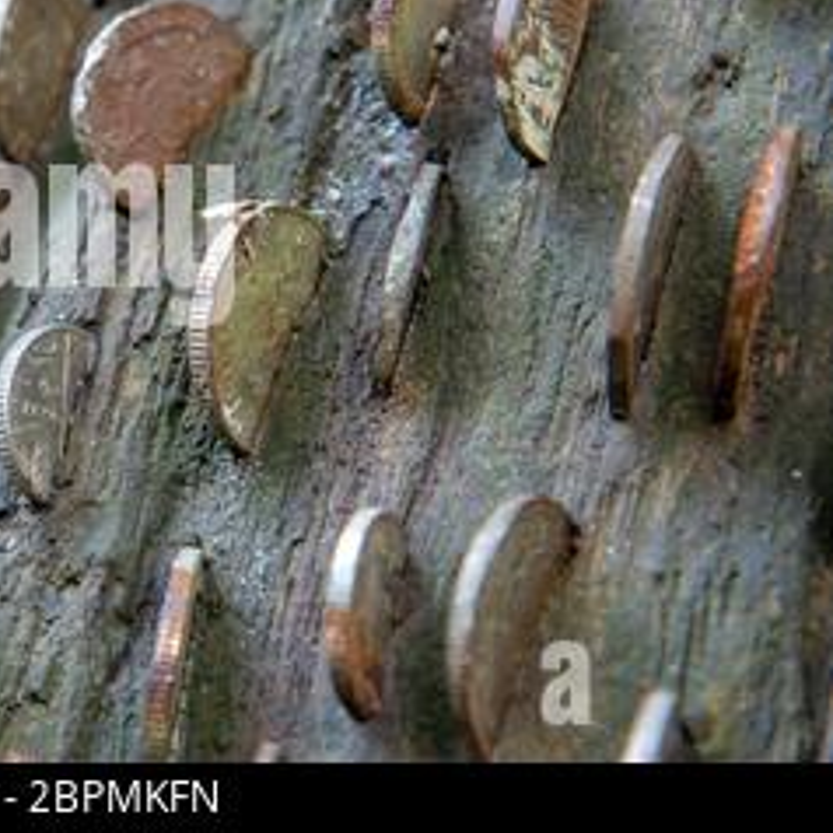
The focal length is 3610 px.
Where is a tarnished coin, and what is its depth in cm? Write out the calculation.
Pixel: (754, 267)
Endpoints: (722, 418), (785, 127)
Apparent size = √((785 - 722)² + (418 - 127)²) = 298 px
Physical size ≈ 2.5 cm
Distance = focal length · physical size / apparent size = 3610 · 2.5 / 298 = 30.3 cm
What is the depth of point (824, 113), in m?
0.323
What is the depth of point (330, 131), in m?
0.347
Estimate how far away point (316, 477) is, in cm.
32.5
